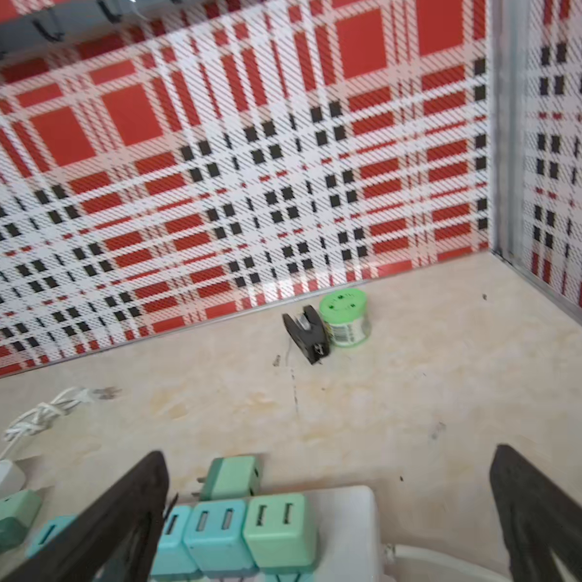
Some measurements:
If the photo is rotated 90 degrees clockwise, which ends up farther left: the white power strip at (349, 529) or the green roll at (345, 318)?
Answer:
the white power strip
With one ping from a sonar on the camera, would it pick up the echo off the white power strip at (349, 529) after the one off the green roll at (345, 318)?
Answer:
no
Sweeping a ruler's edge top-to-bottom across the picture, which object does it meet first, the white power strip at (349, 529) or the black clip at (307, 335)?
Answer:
the black clip
